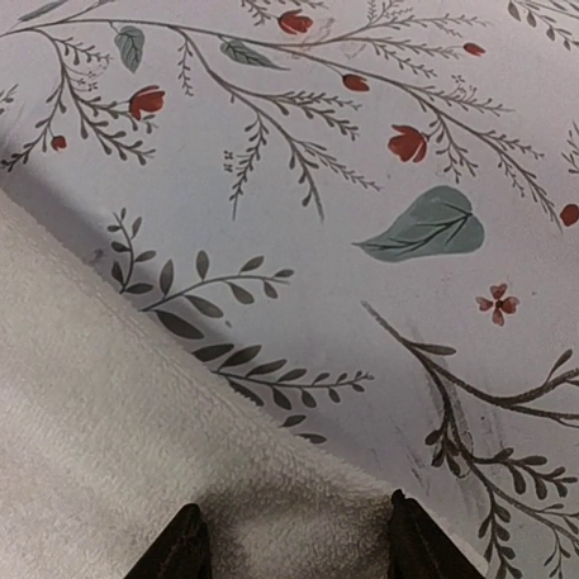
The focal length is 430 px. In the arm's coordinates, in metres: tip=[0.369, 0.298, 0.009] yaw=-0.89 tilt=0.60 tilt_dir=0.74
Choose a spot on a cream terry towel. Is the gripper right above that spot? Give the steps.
Cream terry towel: at (53, 425)
Spot straight below the gripper: (299, 522)
Error right in the picture ≈ -0.061 m
Error up in the picture ≈ 0.023 m
Picture right, in the arm's axes = (cos(yaw), sin(yaw)) = (cos(-0.89), sin(-0.89)) = (0.629, -0.777)
Picture up, in the arm's axes = (-sin(yaw), cos(yaw)) = (0.777, 0.629)
Move = error right * picture right + error up * picture up = -0.061 * (0.629, -0.777) + 0.023 * (0.777, 0.629) = (-0.020, 0.062) m
Target = tip + move = (0.369, 0.298) + (-0.020, 0.062) = (0.349, 0.360) m
Length of the move = sqrt((-0.020)^2 + 0.062^2) = 0.065 m
Lined up (within 0.02 m)? 0.065 >= 0.02, so no
